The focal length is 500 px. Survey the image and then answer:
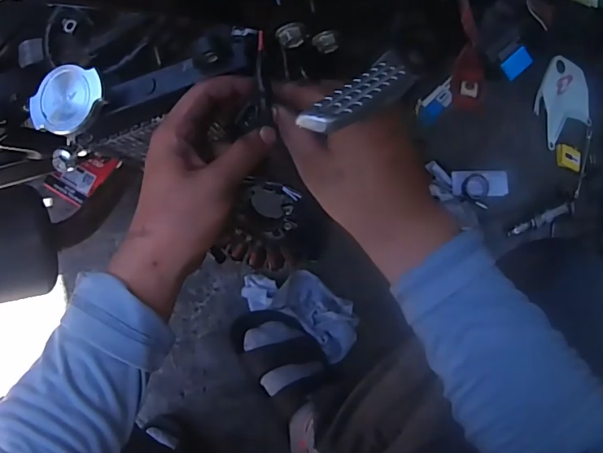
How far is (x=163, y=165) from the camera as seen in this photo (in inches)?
12.37

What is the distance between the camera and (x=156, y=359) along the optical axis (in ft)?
1.032

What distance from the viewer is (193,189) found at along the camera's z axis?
310 mm

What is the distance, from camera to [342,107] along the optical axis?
0.732ft

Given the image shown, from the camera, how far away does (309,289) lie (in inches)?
29.19

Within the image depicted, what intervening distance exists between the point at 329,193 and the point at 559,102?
681 millimetres

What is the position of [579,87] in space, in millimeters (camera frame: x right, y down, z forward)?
(534, -243, 818)

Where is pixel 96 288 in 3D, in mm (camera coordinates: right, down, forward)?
(-126, 41, 292)

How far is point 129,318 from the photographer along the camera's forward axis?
0.948ft

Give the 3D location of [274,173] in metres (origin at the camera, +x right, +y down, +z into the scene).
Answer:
(-0.021, -0.041, 0.392)

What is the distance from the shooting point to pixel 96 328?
0.281 meters

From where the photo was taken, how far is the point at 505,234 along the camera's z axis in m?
0.781

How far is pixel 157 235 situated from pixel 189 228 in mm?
21

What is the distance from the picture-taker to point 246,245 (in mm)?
425

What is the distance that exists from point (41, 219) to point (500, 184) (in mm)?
684
